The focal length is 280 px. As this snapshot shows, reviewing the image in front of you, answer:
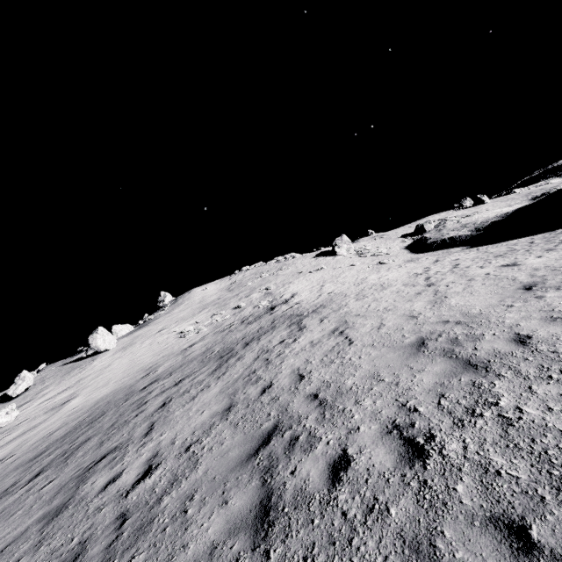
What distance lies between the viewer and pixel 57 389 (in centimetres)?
2141

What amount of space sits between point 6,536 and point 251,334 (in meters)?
10.9

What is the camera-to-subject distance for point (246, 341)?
14.5 metres

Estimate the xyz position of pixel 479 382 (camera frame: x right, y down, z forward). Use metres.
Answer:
(3.14, 1.60, 4.44)

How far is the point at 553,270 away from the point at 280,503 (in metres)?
10.5

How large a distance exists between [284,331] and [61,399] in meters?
16.9

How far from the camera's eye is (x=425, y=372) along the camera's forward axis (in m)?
5.36

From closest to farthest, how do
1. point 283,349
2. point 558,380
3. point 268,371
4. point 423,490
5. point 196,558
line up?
1. point 423,490
2. point 196,558
3. point 558,380
4. point 268,371
5. point 283,349

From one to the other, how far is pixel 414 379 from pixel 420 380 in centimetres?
13

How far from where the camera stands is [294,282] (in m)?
33.5

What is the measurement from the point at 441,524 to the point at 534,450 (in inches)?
51.5

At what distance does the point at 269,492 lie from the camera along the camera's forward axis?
404 centimetres

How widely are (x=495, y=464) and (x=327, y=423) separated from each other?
8.39 ft

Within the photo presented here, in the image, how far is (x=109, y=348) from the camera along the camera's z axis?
27.7 metres

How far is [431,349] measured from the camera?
246 inches

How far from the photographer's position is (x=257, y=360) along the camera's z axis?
10.5 meters

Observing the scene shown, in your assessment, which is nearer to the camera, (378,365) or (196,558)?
(196,558)

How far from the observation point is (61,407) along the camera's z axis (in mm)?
17109

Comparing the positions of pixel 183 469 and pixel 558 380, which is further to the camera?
pixel 183 469

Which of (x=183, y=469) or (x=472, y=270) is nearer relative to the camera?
(x=183, y=469)

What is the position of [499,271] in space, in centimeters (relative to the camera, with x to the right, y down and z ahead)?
(869, -37, 1120)

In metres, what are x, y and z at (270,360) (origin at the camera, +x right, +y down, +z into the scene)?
(-0.39, 2.80, 9.91)

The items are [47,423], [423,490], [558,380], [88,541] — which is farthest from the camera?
[47,423]
